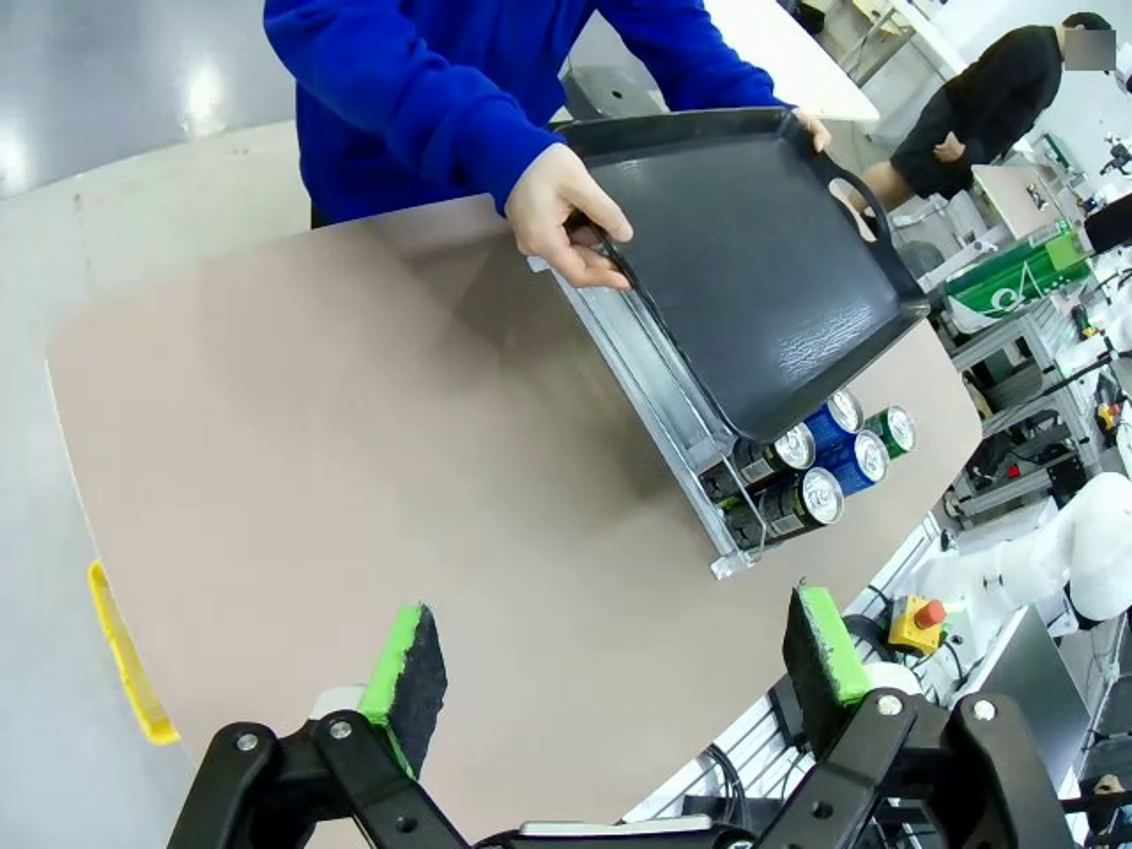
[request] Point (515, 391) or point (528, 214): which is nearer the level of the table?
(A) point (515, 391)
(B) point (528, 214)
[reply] (A) point (515, 391)
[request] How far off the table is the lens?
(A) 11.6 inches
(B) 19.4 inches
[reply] (B) 19.4 inches
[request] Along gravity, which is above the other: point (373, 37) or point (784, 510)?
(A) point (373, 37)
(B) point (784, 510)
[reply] (A) point (373, 37)
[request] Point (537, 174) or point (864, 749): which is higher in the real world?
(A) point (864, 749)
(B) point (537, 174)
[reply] (A) point (864, 749)
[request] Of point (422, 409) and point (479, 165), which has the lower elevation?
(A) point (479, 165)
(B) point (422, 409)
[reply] (B) point (422, 409)
